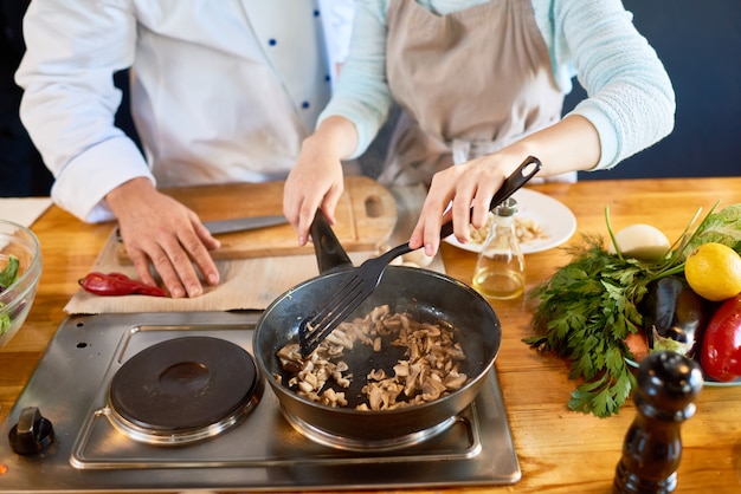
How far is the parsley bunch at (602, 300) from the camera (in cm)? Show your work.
Opposite edges: (699, 208), (611, 414)
Actual size ≈ 30.6 cm
Size in pixels = sqrt((699 - 611)^2 + (414 - 208)^2) = 224 px
Focal length ≈ 660 px
Depth = focal length * actual size / size in pixels = 660 * 30.6 / 224 = 90.2 cm
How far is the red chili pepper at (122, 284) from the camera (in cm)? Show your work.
Opposite edges: (81, 287), (161, 288)
Actual size ≈ 13.5 cm
Size in pixels = sqrt((161 - 81)^2 + (288 - 287)^2) = 80 px
Depth = focal length * actual size / size in pixels = 660 * 13.5 / 80 = 111.4 cm
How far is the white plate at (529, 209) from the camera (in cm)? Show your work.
Opposite edges: (444, 240), (576, 222)
Actual size ≈ 25.9 cm
Size in pixels = sqrt((576 - 444)^2 + (240 - 222)^2) = 133 px
Depth = focal length * actual size / size in pixels = 660 * 25.9 / 133 = 128.5 cm
